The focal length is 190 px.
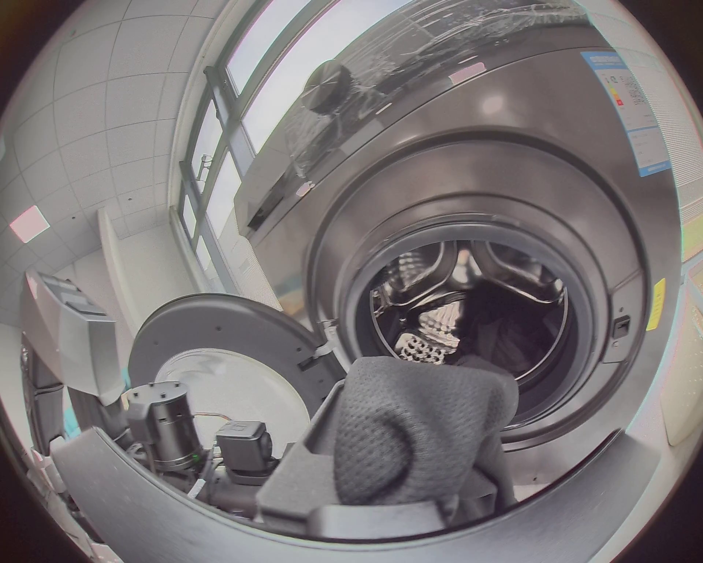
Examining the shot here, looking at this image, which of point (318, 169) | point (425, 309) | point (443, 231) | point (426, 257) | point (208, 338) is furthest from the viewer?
point (425, 309)

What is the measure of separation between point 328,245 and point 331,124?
0.139 metres

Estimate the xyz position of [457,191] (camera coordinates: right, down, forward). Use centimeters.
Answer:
(9.0, -7.6, 14.1)

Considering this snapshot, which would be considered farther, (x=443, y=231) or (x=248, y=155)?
(x=248, y=155)

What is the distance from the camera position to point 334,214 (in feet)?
0.705

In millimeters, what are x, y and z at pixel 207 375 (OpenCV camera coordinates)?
(-227, 147, 234)

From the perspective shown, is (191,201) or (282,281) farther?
(191,201)

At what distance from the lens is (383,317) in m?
0.558

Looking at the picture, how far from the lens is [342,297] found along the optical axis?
0.264 metres

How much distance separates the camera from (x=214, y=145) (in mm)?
1353

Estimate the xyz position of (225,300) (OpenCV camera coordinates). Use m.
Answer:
(-0.198, 0.030, 0.263)

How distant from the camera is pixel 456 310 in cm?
47.0

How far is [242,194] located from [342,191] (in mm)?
231

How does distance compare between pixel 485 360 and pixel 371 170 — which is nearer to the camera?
pixel 371 170

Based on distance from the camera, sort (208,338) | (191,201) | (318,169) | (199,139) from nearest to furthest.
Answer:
(318,169)
(208,338)
(199,139)
(191,201)

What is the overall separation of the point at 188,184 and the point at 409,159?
3186 millimetres

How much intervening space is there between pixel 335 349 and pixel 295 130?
1.090ft

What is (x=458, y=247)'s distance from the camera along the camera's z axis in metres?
0.403

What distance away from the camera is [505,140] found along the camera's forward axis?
0.098m

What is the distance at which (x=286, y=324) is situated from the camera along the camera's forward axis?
28.3 cm

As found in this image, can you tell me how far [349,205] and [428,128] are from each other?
110mm

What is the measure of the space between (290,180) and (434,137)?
172 millimetres

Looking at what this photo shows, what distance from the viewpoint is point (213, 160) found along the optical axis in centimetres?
146.6
